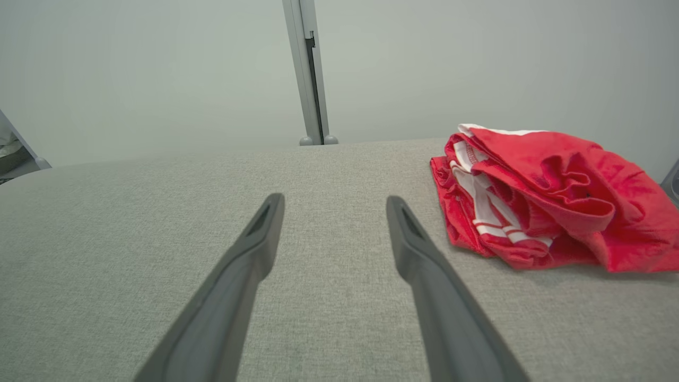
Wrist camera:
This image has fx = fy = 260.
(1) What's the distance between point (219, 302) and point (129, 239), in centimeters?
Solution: 30 cm.
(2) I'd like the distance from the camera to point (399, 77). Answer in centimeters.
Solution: 63 cm.
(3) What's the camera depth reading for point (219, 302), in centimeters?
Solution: 6 cm.
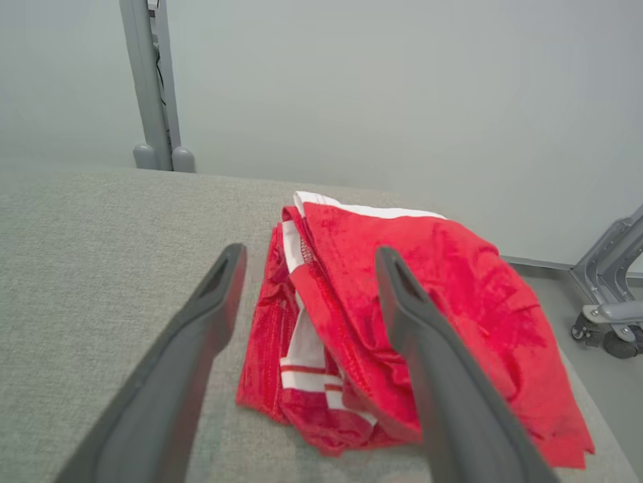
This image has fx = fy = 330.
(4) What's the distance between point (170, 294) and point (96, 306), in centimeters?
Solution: 4 cm.
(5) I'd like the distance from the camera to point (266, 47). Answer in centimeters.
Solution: 51 cm.
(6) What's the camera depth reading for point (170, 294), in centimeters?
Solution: 22 cm.
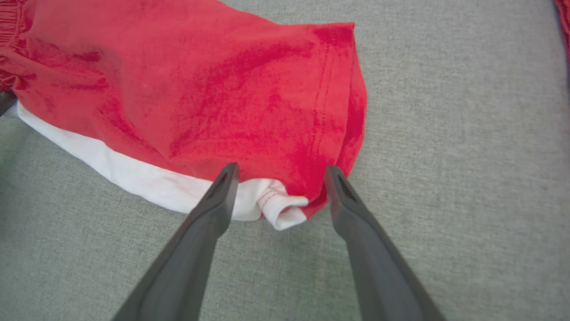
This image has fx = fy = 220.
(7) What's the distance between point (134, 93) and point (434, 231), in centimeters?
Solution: 19 cm.
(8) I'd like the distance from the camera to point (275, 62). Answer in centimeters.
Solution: 14 cm.
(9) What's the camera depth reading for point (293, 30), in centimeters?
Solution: 14 cm.
